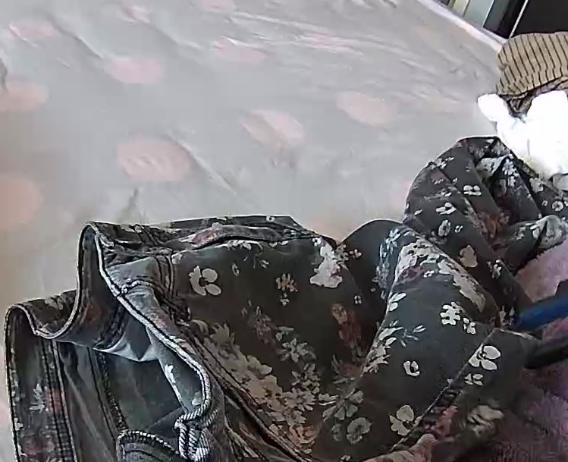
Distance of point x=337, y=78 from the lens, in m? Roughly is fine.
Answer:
Approx. 0.75 m.
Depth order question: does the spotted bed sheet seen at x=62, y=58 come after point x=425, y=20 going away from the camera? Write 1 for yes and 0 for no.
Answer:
0
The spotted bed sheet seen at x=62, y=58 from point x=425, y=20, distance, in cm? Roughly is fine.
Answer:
Approx. 72 cm.
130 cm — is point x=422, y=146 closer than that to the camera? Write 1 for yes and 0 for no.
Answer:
1
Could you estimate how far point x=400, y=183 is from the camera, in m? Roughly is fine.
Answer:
Approx. 0.61 m.
